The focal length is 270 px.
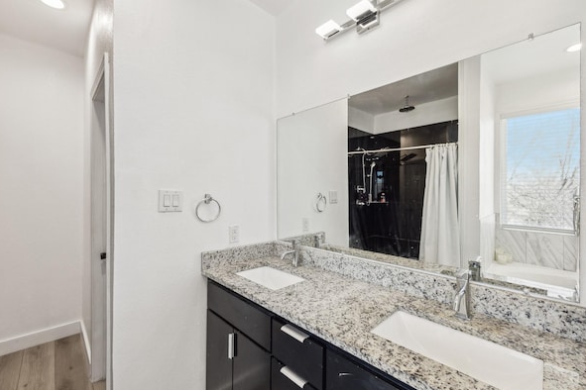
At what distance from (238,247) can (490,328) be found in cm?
135

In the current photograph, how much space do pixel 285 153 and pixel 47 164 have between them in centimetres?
221

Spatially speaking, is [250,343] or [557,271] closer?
[557,271]

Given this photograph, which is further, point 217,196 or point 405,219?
point 217,196

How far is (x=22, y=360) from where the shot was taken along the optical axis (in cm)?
221

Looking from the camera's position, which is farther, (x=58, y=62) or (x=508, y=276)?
(x=58, y=62)

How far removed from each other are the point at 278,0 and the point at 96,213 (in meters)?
1.99

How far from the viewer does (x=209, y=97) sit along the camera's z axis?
5.57ft

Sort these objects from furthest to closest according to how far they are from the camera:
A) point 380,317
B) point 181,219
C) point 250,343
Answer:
1. point 181,219
2. point 250,343
3. point 380,317

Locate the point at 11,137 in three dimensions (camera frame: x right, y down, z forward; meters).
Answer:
(-2.36, -0.48, 2.33)

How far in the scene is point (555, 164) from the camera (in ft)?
3.08

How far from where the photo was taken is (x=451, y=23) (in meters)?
1.18

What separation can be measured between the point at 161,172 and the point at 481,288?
5.19 ft

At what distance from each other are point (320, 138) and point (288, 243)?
76 centimetres

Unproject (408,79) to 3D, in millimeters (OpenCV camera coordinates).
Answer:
(561, -563, 1327)

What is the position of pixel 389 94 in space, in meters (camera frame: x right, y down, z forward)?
(0.50, -0.52, 1.42)

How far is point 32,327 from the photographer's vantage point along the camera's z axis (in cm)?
244

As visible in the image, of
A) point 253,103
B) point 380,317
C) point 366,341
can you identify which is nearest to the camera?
point 366,341

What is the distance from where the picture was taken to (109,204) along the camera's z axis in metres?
1.39

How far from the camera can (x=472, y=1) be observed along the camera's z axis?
1117 mm

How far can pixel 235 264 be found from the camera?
5.69 feet

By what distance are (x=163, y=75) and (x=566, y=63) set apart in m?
1.76

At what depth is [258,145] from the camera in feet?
6.37
